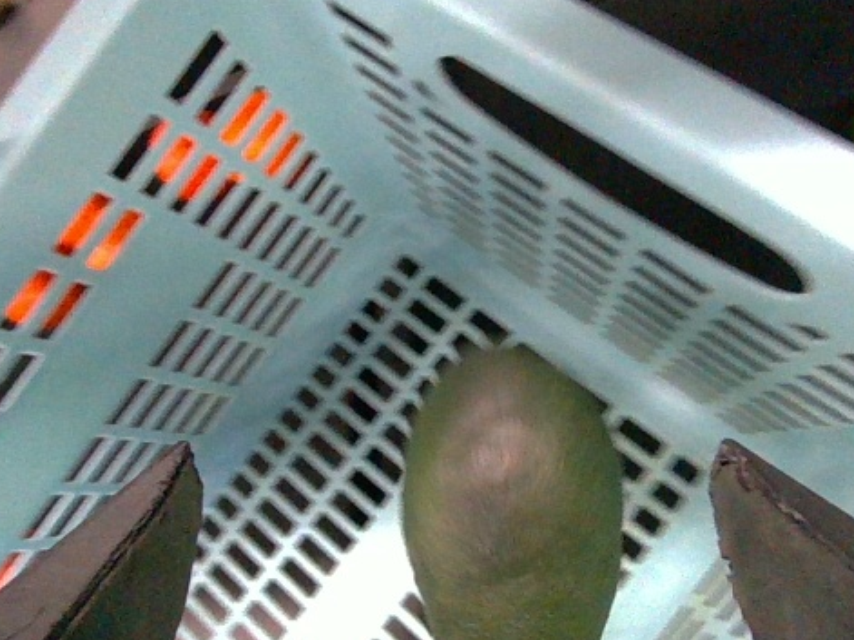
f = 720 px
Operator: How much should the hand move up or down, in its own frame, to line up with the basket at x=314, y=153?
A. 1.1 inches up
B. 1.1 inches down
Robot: B
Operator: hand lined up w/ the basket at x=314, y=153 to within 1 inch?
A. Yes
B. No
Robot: B
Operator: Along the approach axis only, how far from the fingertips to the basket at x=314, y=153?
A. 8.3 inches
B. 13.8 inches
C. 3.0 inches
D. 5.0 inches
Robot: A
